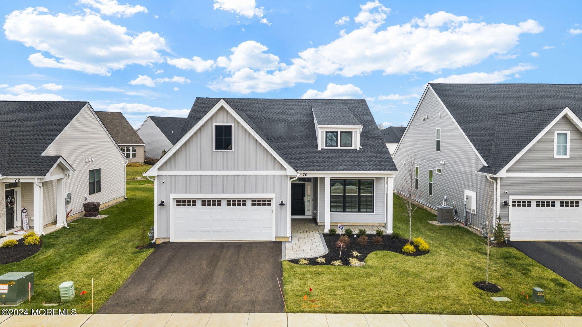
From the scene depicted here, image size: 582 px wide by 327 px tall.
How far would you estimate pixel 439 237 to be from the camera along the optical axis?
14297 millimetres

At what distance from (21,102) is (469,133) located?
81.5 ft

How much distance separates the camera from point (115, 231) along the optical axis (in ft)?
49.8

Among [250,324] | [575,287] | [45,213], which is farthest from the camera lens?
[45,213]

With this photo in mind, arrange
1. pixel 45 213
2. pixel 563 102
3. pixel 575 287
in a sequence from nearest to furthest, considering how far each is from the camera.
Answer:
1. pixel 575 287
2. pixel 45 213
3. pixel 563 102

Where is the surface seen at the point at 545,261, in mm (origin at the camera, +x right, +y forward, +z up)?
(9184, 11328, -3558)

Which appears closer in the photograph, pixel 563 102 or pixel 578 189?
pixel 578 189

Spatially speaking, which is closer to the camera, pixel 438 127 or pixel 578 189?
pixel 578 189

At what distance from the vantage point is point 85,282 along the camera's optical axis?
9289 millimetres

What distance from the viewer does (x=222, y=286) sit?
912 cm

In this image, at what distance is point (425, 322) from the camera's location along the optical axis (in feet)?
23.8

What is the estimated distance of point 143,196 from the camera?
2472 centimetres

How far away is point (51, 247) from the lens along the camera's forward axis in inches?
495

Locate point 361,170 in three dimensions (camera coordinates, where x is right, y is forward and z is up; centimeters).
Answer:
(332, 1479, -32)

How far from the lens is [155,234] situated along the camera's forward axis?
13.0 meters

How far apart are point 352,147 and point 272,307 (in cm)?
1013

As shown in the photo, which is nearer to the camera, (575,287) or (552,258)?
(575,287)

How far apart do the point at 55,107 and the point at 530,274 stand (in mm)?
23373

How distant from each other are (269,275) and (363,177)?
7.44 metres

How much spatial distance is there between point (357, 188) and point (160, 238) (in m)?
9.40

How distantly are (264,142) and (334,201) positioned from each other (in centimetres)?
529

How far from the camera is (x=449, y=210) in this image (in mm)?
17031

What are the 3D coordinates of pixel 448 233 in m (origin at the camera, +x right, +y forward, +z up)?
(7.52, 14.94, -3.35)
